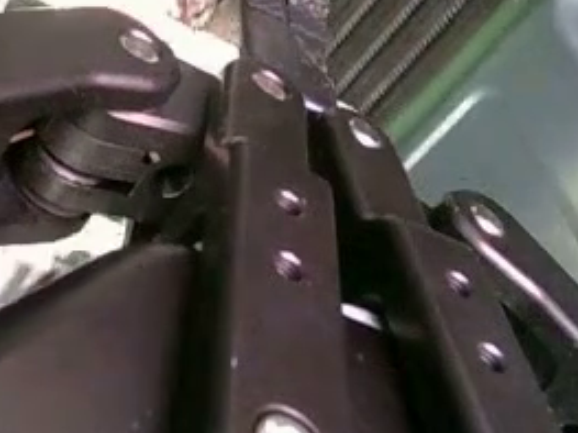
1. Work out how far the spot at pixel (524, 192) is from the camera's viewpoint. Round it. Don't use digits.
Twenty-one centimetres.
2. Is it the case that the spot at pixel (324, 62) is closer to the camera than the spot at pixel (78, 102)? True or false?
False.
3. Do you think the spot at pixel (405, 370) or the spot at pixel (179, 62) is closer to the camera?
The spot at pixel (405, 370).
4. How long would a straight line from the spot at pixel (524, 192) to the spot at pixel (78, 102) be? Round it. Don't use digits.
Fourteen centimetres.
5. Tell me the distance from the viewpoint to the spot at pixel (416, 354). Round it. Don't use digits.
Nine centimetres.
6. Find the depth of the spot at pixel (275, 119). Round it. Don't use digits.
Eleven centimetres.
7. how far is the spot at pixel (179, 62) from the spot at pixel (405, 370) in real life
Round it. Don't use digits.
Six centimetres.
